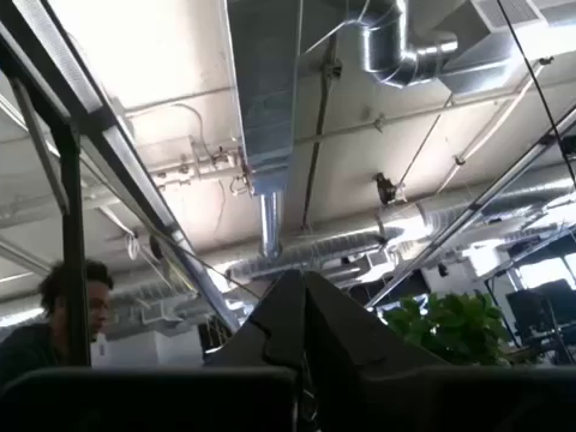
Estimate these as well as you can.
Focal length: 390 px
Tell me by how much the surface at (477,136) is farther from the camera than the surface at (23,231). Give it in meters. Digits only. 0.58
Does the surface at (19,123) or the surface at (481,156) sit farther from the camera? surface at (481,156)
Seen from the camera, which is farther off, the surface at (147,305) or the surface at (304,129)? surface at (147,305)
Estimate depth: the surface at (155,297). Give it in meters. Digits only. 5.05
Using depth, how far is the surface at (481,156) from the surface at (155,297)? Give it in meters. Digits only. 4.23
